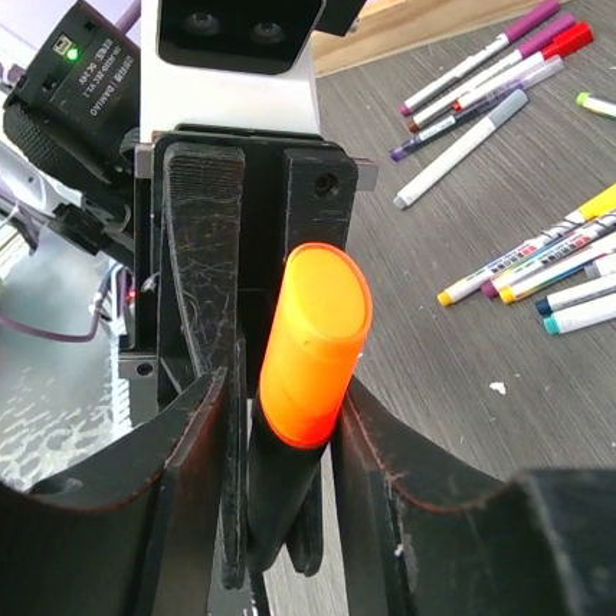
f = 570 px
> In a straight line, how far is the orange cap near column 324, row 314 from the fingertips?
5.2 cm
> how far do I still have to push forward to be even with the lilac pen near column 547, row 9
38.2 cm
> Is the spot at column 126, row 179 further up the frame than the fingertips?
yes
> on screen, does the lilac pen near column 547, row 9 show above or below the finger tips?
above
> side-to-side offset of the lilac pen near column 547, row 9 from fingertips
20.7 cm to the right
